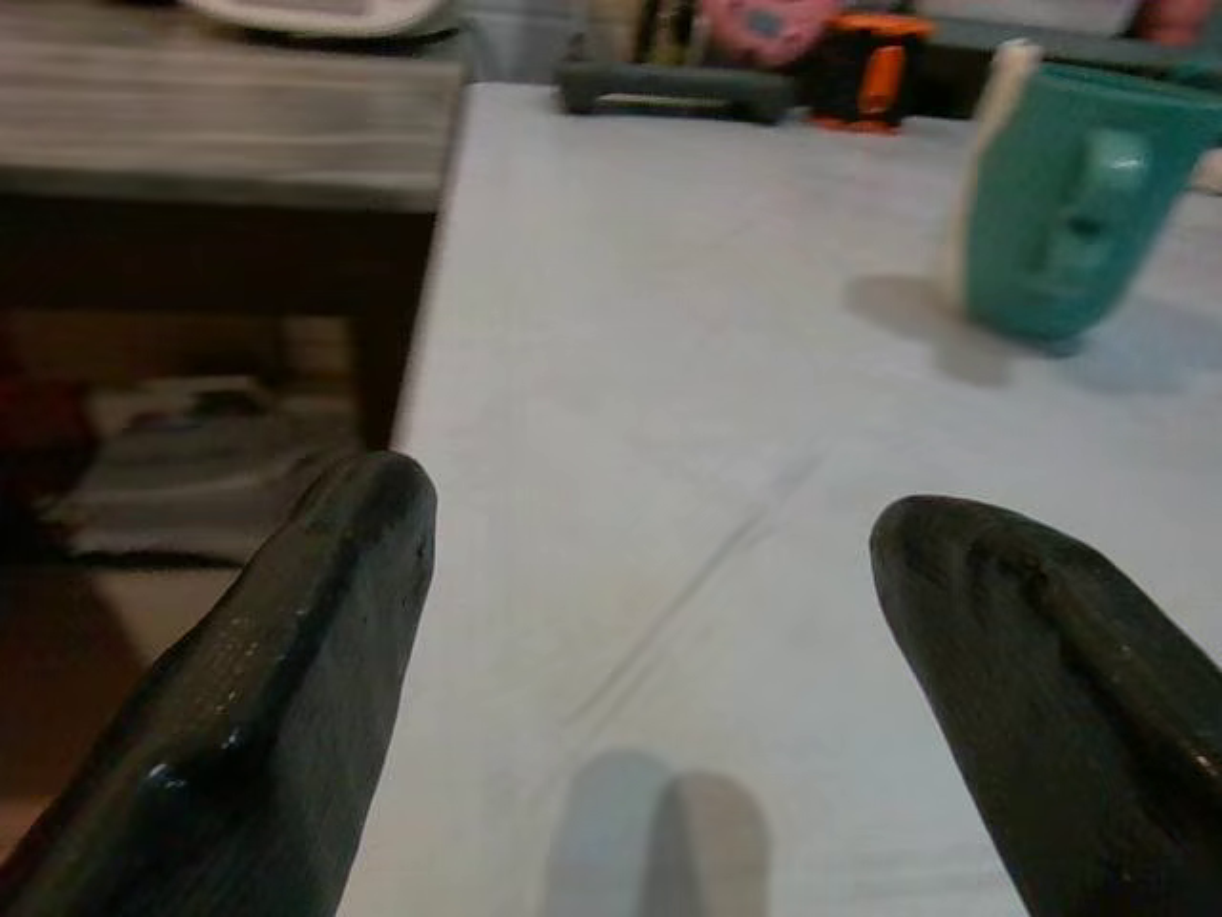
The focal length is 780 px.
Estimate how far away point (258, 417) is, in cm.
97.8
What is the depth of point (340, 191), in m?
0.414
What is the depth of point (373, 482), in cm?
8.9
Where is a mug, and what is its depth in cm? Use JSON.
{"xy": [1070, 201], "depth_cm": 27.2}
